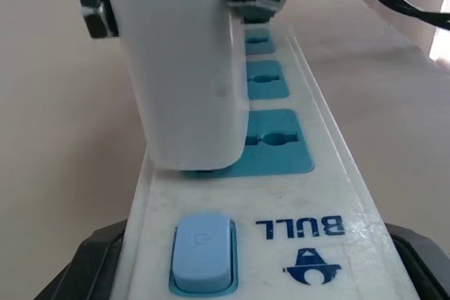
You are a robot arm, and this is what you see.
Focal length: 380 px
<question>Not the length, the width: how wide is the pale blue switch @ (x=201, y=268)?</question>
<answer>A gripper closing on the pale blue switch @ (x=201, y=268) needs an opening of about 1.1 cm.</answer>
